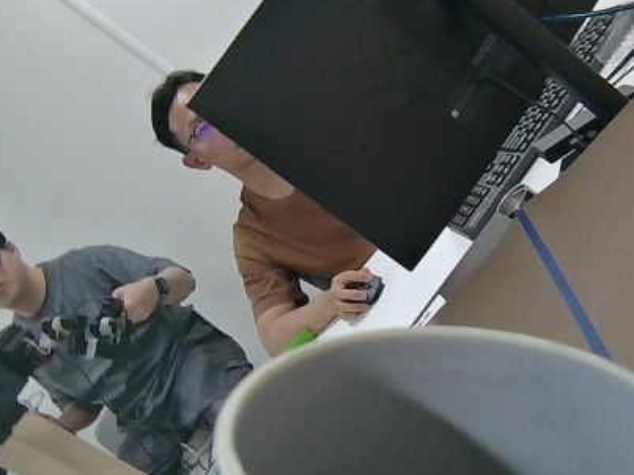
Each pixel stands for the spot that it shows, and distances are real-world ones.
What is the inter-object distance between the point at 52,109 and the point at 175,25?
54.6cm

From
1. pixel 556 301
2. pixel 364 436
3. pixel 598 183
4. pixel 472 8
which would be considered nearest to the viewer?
pixel 364 436

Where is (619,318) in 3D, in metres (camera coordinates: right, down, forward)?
(0.219, 0.059, 0.512)

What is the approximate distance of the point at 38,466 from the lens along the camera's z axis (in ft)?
5.509

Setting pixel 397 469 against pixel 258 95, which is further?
pixel 258 95

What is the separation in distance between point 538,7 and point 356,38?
23.4cm

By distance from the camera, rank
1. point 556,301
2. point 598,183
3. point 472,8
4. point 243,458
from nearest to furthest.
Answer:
1. point 243,458
2. point 556,301
3. point 598,183
4. point 472,8

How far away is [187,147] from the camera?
1.631 meters

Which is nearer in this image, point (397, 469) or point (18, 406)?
point (397, 469)

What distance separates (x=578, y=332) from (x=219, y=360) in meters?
1.494

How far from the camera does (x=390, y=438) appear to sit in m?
0.160

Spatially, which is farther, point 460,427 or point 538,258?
point 538,258

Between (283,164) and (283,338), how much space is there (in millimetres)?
836

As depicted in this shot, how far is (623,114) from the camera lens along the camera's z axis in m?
0.693

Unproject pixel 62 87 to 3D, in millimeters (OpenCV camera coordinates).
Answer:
(-906, -537, 2694)

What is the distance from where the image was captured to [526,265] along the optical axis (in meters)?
0.682

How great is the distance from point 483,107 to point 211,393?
4.068ft

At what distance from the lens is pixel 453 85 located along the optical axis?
2.706 ft

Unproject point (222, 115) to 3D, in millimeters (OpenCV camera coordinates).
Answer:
(-98, -128, 775)

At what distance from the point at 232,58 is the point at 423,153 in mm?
235

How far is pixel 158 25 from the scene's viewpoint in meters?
2.613

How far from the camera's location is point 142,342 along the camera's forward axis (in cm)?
206.7

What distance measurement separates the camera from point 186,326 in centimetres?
211.0
